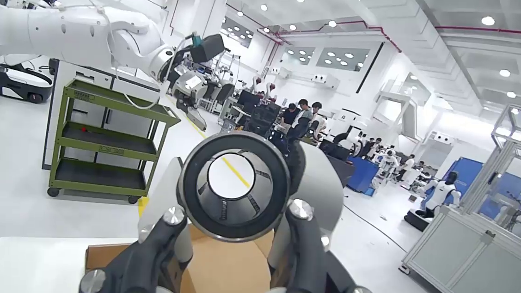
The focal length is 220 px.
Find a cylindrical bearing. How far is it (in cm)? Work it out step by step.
Position in the image: (248, 216)
Edges: (177, 186), (289, 186)
Size in pixels = 289 - 177 = 112 px
Real size: about 5.1 cm
Depth = focal length * real size / size in pixels = 220 * 5.1 / 112 = 10.0 cm
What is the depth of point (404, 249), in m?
2.558
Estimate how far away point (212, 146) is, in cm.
10.1
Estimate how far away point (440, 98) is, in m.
5.696
